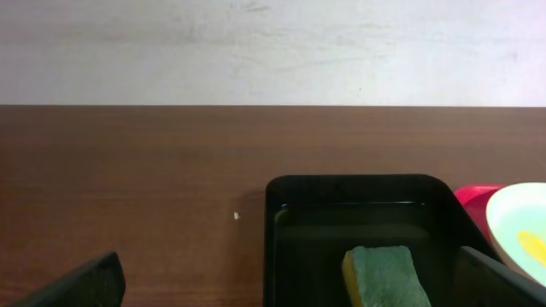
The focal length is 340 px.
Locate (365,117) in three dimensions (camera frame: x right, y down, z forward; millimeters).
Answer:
(164, -63, 581)

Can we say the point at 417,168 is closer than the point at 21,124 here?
Yes

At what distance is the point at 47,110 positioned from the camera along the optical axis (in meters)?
0.617

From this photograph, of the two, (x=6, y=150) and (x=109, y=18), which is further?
(x=109, y=18)

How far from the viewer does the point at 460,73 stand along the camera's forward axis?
58.8 centimetres

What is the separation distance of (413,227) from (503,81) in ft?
1.416

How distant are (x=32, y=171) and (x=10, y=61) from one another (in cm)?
27.7

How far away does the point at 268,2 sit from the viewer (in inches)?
21.27

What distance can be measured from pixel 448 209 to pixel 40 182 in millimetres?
476

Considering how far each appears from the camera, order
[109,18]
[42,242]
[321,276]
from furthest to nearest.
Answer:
1. [109,18]
2. [42,242]
3. [321,276]

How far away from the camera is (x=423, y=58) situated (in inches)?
22.71

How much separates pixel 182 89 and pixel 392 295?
50.3cm

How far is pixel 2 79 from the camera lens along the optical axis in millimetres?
616

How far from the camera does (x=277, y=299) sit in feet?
0.903

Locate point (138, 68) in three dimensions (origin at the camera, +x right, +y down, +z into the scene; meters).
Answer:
(-0.236, -0.150, 0.599)

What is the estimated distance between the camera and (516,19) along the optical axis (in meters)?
0.537

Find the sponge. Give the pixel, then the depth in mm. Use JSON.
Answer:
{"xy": [392, 288], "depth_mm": 247}

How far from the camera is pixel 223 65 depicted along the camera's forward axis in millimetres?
594
